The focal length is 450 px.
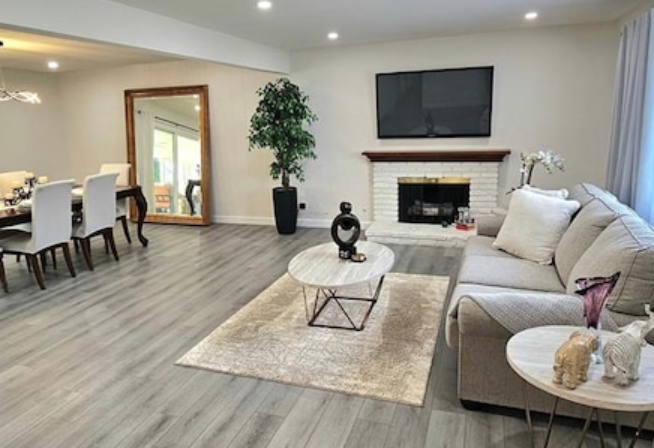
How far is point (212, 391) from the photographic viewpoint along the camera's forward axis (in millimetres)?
2498

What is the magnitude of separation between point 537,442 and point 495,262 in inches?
50.6

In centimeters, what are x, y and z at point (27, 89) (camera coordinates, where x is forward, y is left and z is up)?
(683, 471, 212)

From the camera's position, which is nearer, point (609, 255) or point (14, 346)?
point (609, 255)

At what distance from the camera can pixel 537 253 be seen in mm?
3167

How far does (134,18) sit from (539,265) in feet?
11.9

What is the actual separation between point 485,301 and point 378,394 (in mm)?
776

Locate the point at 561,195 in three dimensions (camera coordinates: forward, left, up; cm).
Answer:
(359, -186, 23)

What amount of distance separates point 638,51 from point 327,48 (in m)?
3.46

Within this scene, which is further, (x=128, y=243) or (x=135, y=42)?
(x=128, y=243)

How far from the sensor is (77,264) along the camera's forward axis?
16.1ft

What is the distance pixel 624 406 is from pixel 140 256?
4908 mm

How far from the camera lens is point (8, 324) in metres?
3.41

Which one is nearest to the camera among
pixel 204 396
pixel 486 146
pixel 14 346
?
pixel 204 396

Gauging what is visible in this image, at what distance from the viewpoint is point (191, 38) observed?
4.16m

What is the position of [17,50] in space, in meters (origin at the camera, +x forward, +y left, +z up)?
(5.09, 3.64, 2.04)

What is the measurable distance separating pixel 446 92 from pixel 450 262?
7.19 feet

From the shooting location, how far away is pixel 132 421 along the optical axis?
7.38 feet

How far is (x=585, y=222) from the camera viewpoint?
9.05 ft

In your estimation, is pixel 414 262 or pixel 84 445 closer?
pixel 84 445

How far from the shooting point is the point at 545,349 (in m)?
1.74

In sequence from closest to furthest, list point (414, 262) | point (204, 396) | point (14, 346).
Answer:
point (204, 396) → point (14, 346) → point (414, 262)

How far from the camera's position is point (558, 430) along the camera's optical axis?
2154 millimetres
